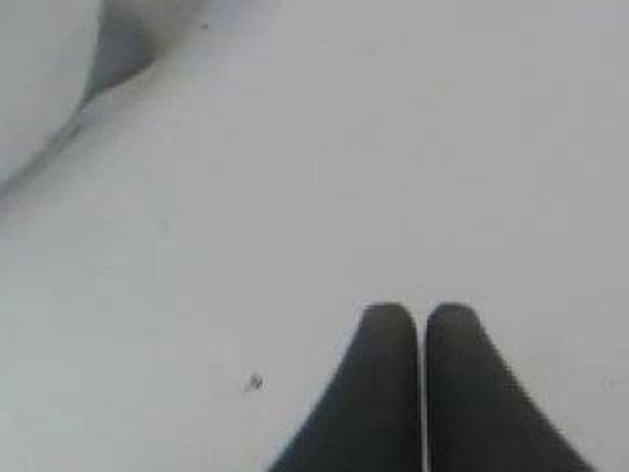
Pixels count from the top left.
**From the camera, how far is the surface at (418, 400)? Roughly is fine.**
101 millimetres

**Ranking the surface at (414, 347) and the surface at (251, 234) by distance from the camera, which comes out farther?**
the surface at (251, 234)

**From this vantage point, how far off is the surface at (151, 247)? Roughly is fine.**
267 millimetres

**Depth to the surface at (494, 414), please. Roughly is fine.**
90 millimetres

**What distance separates the surface at (179, 157) from the camera? Roughly is fine.**
259 millimetres

